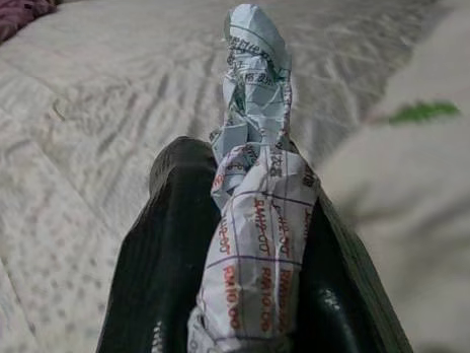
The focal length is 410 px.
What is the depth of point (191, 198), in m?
0.066
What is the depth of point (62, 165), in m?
0.521
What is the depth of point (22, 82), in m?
0.815
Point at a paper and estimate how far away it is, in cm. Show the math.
Position in the image: (265, 187)
Opposite edges: (213, 185), (316, 198)
Size in the image = sqrt((316 - 213)**2 + (198 - 185)**2) = 104 px
True size ~ 1.6 cm
Depth = focal length * true size / size in the image = 410 * 1.6 / 104 = 6.3 cm
